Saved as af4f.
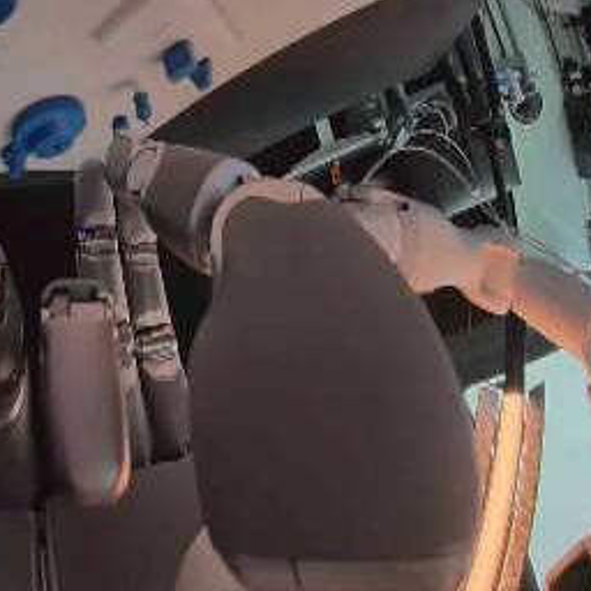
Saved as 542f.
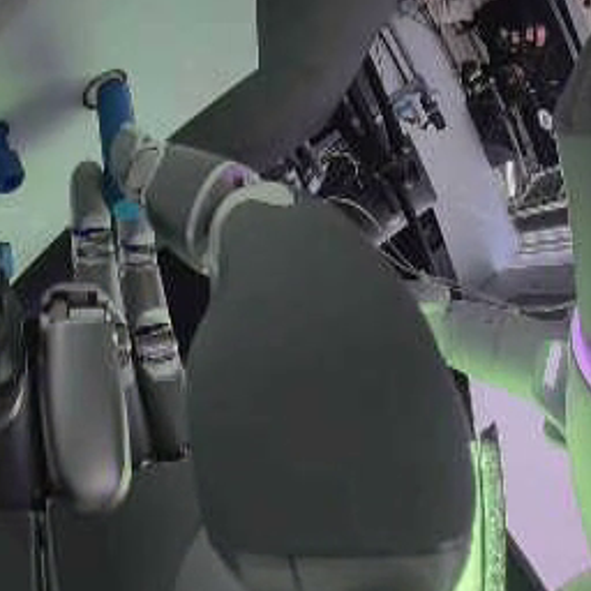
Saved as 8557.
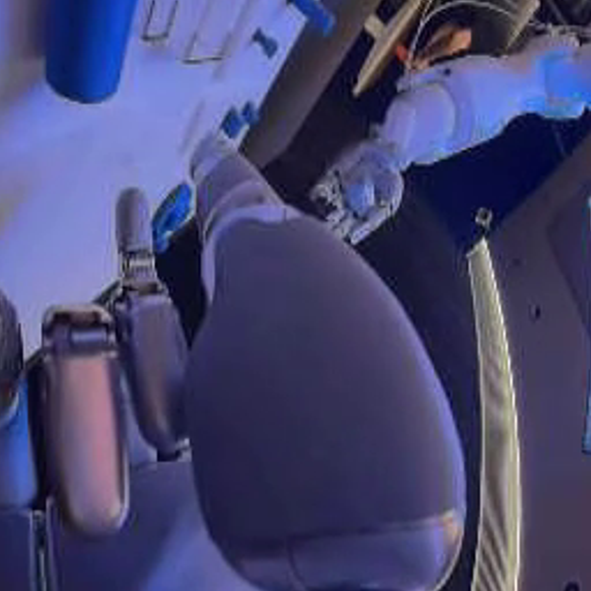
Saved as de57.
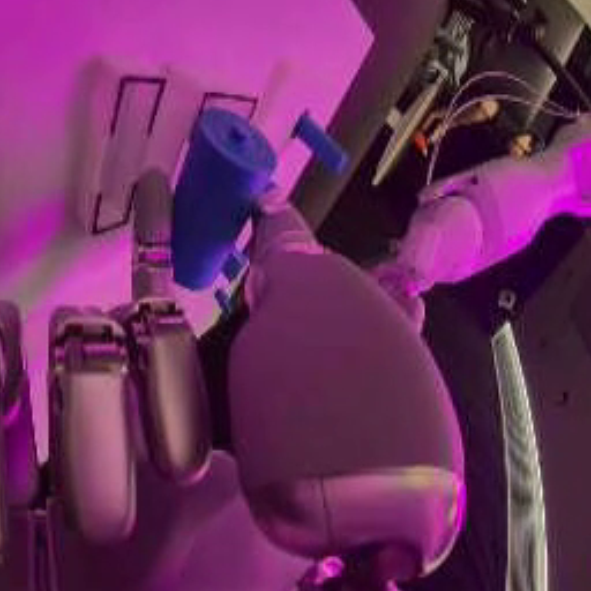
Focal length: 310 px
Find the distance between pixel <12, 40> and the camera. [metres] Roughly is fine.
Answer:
Around 0.05 m
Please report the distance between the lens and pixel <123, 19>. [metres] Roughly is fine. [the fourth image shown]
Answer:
Around 0.07 m
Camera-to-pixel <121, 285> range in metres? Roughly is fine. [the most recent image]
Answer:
Around 0.17 m
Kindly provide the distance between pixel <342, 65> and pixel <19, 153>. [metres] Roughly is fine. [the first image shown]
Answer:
Around 0.41 m
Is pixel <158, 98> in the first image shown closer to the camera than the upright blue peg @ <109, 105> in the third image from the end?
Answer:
No
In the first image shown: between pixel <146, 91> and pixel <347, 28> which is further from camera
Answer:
Pixel <347, 28>
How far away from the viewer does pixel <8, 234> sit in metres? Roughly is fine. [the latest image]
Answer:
Around 0.08 m
